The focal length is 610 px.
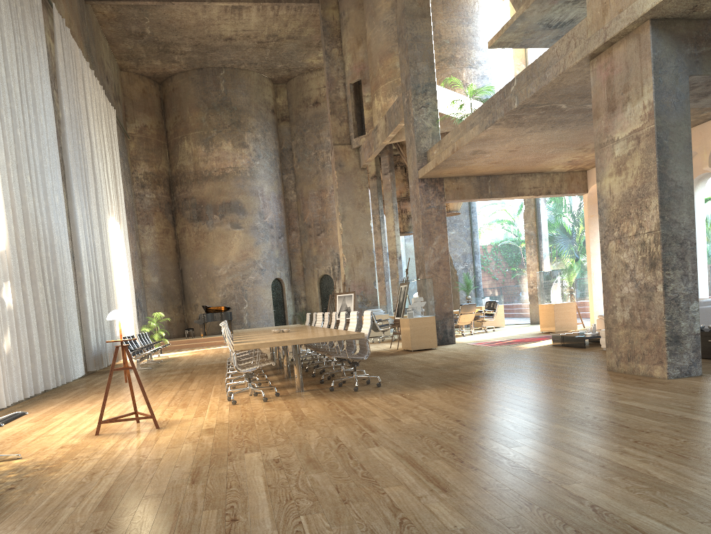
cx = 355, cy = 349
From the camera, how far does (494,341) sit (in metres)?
14.1

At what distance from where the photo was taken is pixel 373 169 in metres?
21.8

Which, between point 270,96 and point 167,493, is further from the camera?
point 270,96

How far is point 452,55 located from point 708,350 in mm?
12068

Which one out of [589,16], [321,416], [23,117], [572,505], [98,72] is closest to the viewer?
[572,505]

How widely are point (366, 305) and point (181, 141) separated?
476 inches

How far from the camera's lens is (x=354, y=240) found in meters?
20.8

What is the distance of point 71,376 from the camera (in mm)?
12544

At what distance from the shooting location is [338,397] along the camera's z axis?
24.7ft

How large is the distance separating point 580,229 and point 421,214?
24.2 m

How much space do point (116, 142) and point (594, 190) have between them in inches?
622

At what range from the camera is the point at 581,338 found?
10.8 metres

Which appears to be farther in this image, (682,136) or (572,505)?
(682,136)

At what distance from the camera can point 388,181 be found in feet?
65.7

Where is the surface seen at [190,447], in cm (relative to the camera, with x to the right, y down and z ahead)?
(-145, 86, 535)

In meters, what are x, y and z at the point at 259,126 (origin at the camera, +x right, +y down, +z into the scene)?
(-4.21, -9.77, 26.73)

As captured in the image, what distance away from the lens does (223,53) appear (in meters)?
24.4

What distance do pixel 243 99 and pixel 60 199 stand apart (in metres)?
15.2

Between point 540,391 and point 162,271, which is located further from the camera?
point 162,271

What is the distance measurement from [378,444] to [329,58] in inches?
738

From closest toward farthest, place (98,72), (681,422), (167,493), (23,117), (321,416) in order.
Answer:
(167,493) → (681,422) → (321,416) → (23,117) → (98,72)

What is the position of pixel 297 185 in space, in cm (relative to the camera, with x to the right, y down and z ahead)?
(-270, -764, 2840)

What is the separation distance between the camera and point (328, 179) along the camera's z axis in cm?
2723
